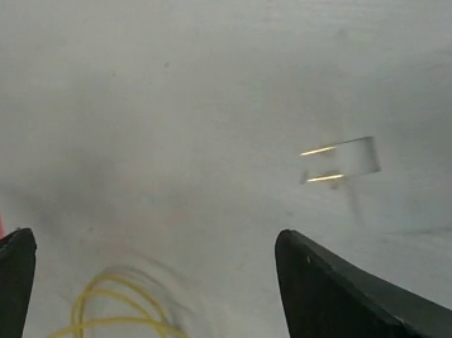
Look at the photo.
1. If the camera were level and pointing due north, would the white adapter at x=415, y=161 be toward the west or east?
east
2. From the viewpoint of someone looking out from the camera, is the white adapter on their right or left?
right
